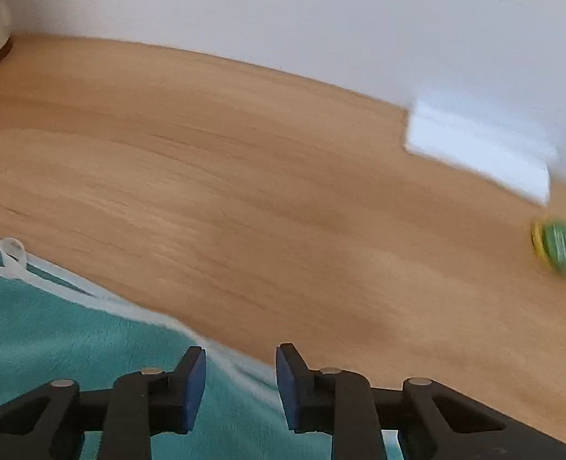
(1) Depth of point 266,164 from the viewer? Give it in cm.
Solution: roughly 27.3 cm
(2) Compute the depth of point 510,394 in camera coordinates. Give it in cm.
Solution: roughly 20.5 cm
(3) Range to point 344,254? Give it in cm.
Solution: roughly 24.3 cm
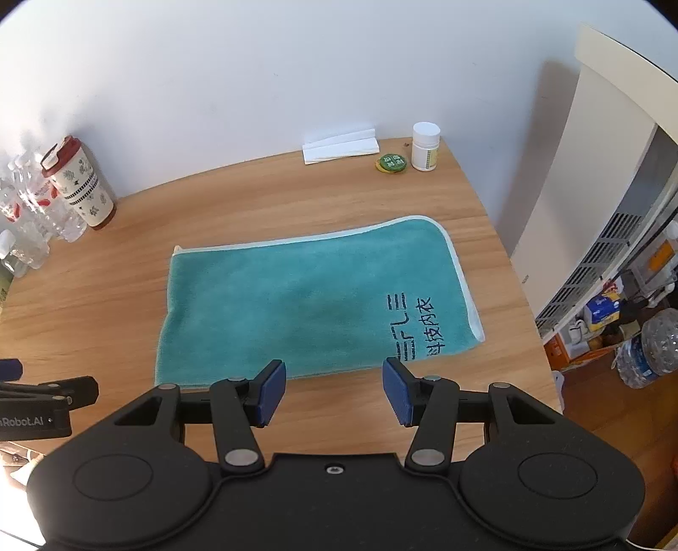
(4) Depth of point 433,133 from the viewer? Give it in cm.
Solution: roughly 40.8 cm
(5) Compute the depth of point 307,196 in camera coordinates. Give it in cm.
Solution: roughly 43.7 cm
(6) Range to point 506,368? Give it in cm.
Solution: roughly 28.8 cm
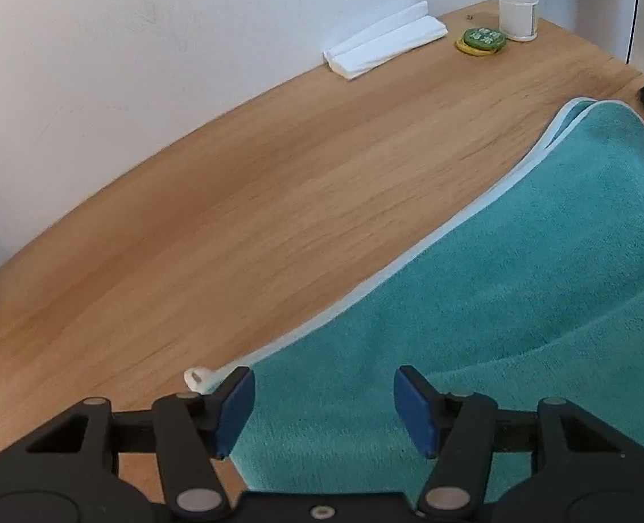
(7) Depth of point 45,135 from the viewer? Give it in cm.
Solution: roughly 28.1 cm
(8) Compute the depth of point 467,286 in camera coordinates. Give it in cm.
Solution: roughly 20.5 cm
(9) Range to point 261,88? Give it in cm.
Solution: roughly 34.8 cm
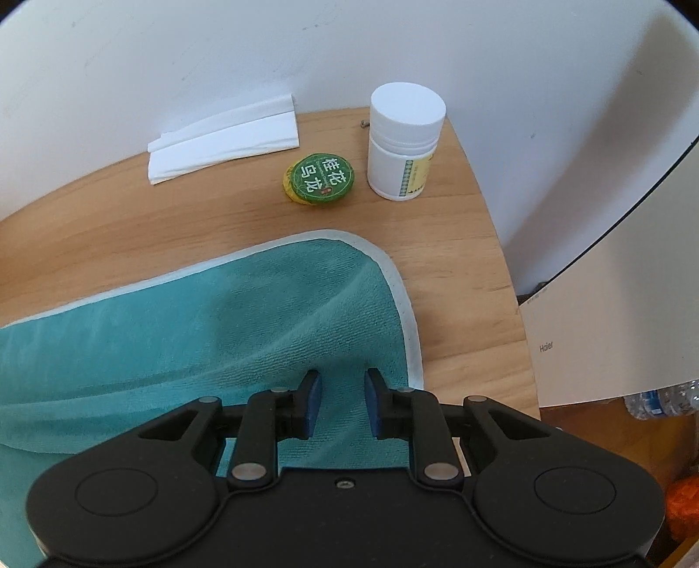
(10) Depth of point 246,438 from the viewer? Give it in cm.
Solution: roughly 7.1 cm
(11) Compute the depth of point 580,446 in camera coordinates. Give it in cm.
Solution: roughly 5.8 cm
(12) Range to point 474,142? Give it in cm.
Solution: roughly 29.3 cm
